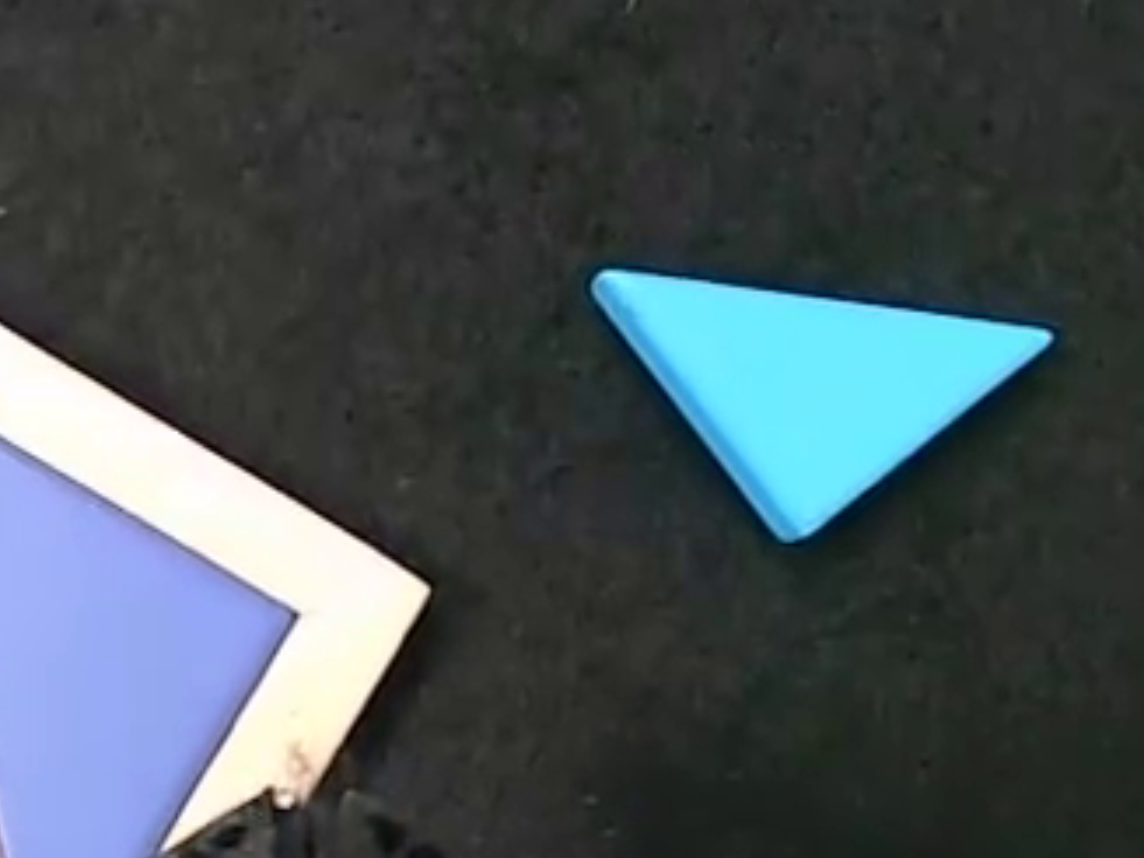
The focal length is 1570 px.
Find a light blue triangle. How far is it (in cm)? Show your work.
Position in the image: (827, 390)
Endpoints: (792, 539), (824, 300)
Size in pixels = sqrt((824 - 792)^2 + (539 - 300)^2) = 241 px
Real size ≈ 2.5 cm
Distance = focal length * real size / size in pixels = 1570 * 2.5 / 241 = 16.3 cm
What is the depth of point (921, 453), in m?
0.17
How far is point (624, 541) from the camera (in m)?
0.17
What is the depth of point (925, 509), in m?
0.17
